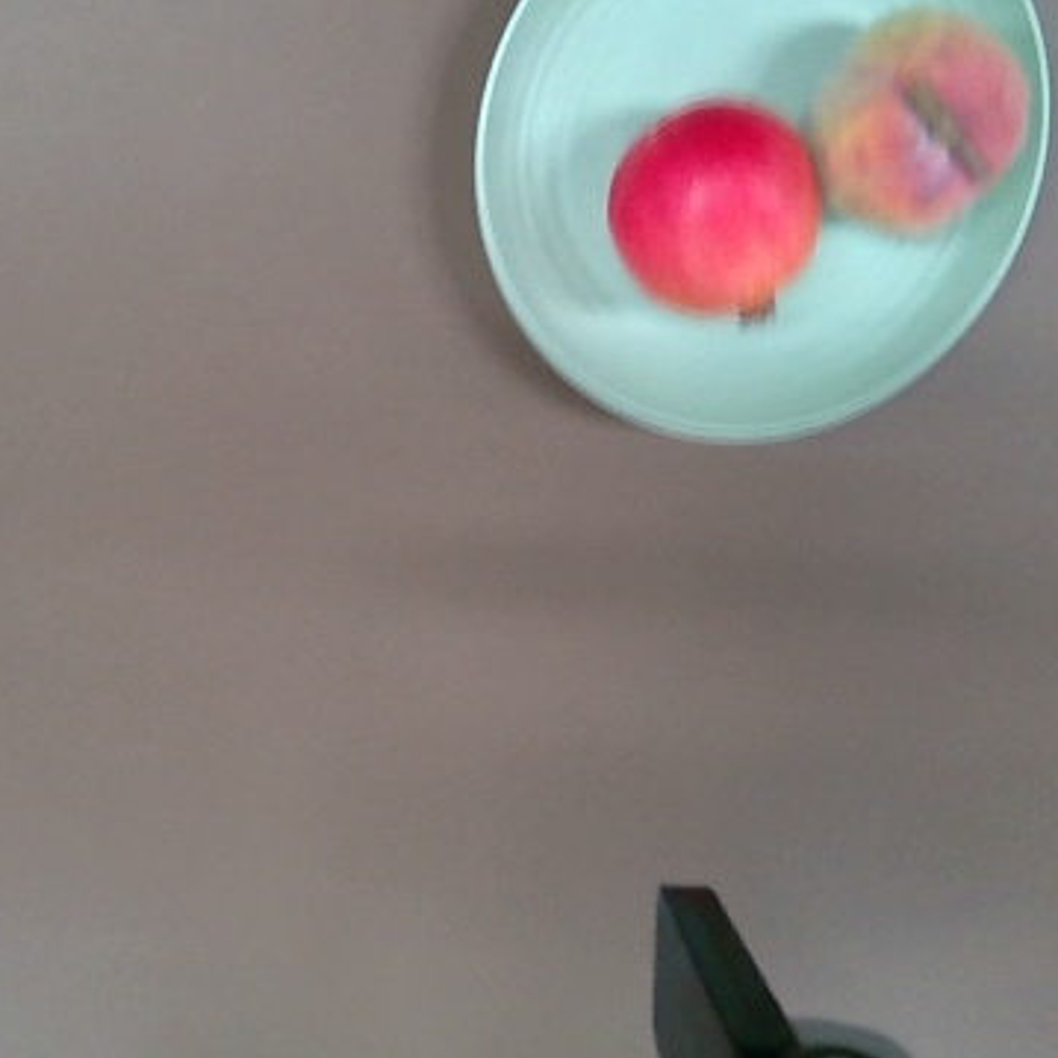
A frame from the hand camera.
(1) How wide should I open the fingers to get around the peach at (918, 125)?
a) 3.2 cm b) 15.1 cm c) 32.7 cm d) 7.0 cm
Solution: d)
